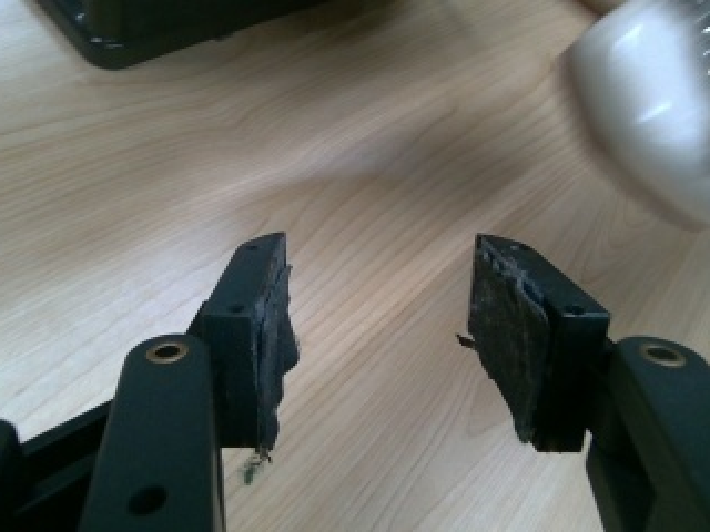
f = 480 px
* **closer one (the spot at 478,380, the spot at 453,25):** spot at 478,380
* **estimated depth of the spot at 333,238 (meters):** 0.225
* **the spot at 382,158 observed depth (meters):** 0.260
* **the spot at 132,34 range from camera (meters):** 0.209
